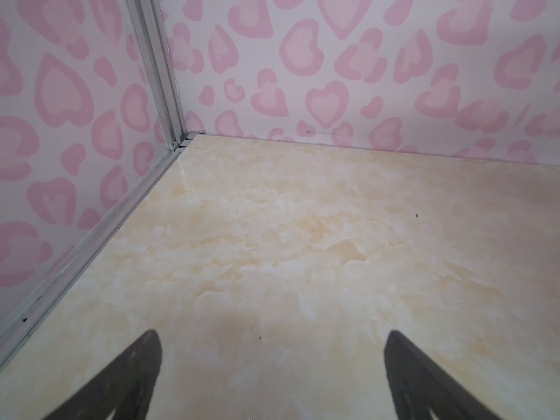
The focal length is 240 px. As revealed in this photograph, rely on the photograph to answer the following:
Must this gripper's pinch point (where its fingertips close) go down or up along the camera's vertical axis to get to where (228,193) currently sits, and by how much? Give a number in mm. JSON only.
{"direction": "up", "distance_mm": 72}

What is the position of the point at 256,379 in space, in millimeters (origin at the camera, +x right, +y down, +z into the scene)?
(-18, 118, 174)

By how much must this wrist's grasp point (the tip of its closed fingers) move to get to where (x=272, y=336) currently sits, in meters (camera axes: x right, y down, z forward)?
(-0.001, 0.048, 0.102)

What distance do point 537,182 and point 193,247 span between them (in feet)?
1.61

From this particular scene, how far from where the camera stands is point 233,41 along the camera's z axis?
1.245ft

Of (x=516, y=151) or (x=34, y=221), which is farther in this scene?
(x=516, y=151)

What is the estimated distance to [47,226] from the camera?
0.876 ft

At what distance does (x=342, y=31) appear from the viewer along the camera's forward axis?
35.5cm

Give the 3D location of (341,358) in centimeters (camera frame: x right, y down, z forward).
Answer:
(4.8, 10.9, 18.7)

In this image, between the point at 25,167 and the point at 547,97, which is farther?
the point at 547,97

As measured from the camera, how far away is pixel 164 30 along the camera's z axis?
38.0 centimetres

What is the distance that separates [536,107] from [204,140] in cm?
54.1

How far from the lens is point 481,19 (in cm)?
33.0

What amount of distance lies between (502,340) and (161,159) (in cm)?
52.1

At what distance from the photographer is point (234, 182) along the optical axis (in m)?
0.34

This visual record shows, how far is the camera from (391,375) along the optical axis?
9.0 cm

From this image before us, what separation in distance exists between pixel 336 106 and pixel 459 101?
19.1cm

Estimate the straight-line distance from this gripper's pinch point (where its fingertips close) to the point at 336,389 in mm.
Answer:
115

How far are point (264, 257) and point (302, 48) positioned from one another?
0.32m

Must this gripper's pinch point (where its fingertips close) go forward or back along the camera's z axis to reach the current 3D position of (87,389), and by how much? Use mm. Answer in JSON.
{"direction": "back", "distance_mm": 30}

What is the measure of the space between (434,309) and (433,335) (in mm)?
24

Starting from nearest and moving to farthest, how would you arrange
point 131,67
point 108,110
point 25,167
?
point 25,167, point 108,110, point 131,67

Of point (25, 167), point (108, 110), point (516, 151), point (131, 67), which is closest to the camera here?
point (25, 167)

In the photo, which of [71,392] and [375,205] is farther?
[375,205]

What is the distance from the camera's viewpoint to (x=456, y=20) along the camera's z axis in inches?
13.12

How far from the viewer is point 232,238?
268mm

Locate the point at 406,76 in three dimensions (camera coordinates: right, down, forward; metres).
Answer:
(0.198, -0.196, 0.380)
